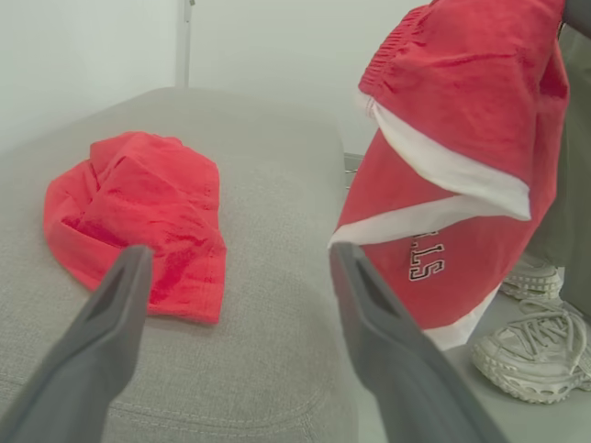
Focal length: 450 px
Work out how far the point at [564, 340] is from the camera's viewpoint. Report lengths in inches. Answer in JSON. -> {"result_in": 30.8}
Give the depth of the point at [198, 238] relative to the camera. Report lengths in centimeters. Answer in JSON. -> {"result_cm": 40.0}
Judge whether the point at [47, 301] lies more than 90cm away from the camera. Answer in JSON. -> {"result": false}
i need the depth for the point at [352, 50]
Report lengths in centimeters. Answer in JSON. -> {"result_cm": 155.1}
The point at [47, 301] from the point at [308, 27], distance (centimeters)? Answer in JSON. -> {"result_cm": 140.0}
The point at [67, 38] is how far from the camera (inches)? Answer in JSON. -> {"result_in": 37.3}
